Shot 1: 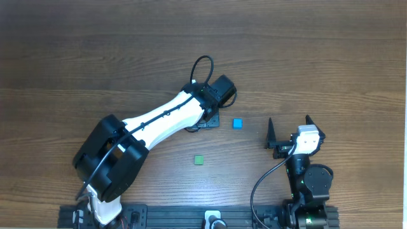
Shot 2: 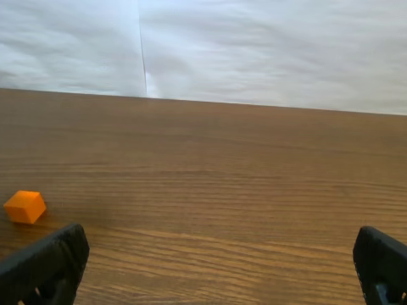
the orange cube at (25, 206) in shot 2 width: 0.045 meters
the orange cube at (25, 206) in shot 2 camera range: 0.310 meters
